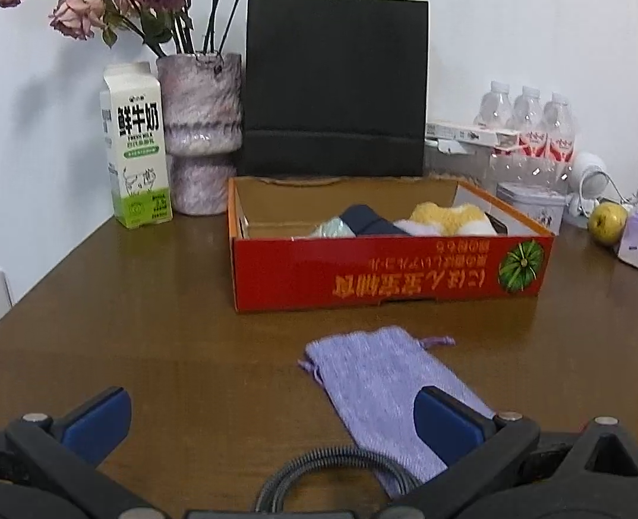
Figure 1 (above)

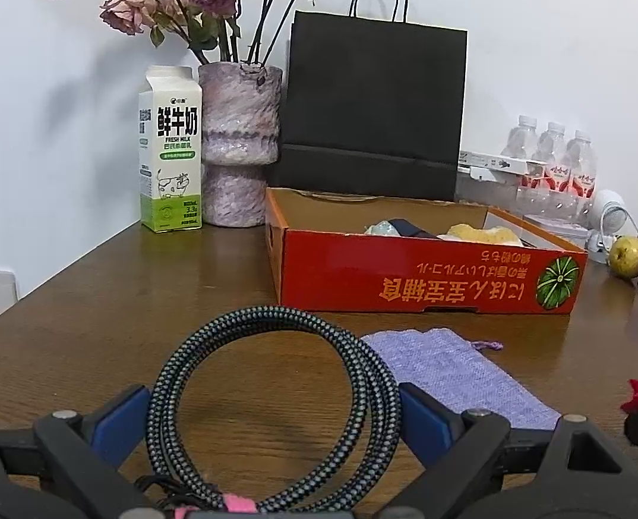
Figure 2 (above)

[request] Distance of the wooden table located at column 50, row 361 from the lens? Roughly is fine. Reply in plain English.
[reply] 25 cm.
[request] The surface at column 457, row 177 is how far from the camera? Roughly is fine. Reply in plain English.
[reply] The camera is 63 cm from the surface at column 457, row 177.
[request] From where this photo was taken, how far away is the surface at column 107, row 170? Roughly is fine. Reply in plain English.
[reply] The surface at column 107, row 170 sits about 72 cm away.
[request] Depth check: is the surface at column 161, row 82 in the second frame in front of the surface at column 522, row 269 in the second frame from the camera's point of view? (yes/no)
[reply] no
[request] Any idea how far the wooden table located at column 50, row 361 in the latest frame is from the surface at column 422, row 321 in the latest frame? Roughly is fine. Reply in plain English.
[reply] roughly 30 cm
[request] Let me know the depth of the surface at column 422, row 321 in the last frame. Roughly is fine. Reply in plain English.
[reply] 38 cm, roughly.
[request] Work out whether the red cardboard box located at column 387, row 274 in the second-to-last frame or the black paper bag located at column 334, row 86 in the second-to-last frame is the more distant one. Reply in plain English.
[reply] The black paper bag, by depth.
